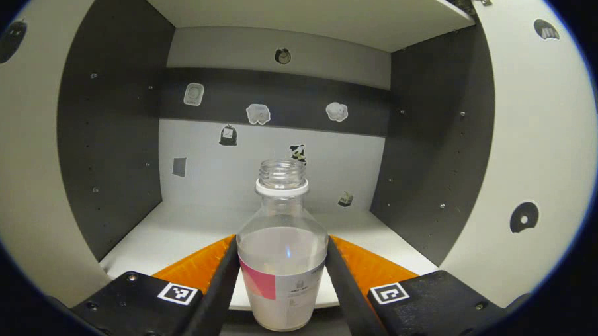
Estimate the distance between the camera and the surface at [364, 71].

39 cm

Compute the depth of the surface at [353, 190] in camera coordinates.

47 cm

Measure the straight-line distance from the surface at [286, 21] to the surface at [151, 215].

48 cm

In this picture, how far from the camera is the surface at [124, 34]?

15 cm

